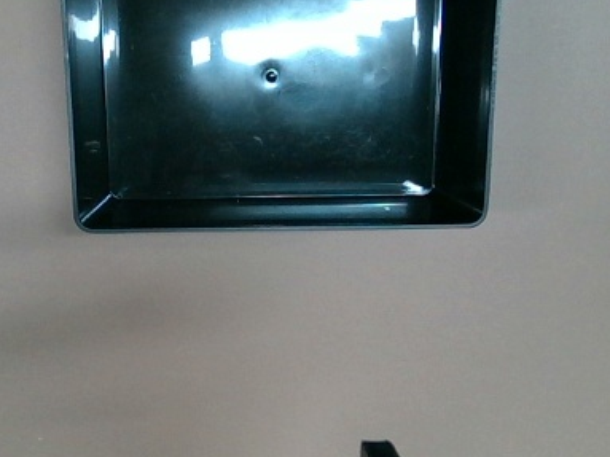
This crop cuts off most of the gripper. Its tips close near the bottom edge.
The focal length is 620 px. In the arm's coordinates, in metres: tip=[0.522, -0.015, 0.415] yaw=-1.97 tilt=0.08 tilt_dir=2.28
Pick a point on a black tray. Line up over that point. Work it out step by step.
Black tray: at (282, 56)
Going straight down, the gripper lands at: (219, 221)
Error right in the picture ~ 0.055 m
Error up in the picture ~ 0.137 m
Picture right, in the arm's axes = (cos(yaw), sin(yaw)) = (cos(-1.97), sin(-1.97)) = (-0.389, -0.921)
Picture up, in the arm's axes = (-sin(yaw), cos(yaw)) = (0.921, -0.389)
Move = error right * picture right + error up * picture up = 0.055 * (-0.389, -0.921) + 0.137 * (0.921, -0.389) = (0.105, -0.104) m
Target = tip + move = (0.522, -0.015) + (0.105, -0.104) = (0.627, -0.119) m
Distance to move = sqrt(0.105**2 + (-0.104)**2) = 0.148 m
Lined up already (within 0.02 m)? 0.148 >= 0.02, so no
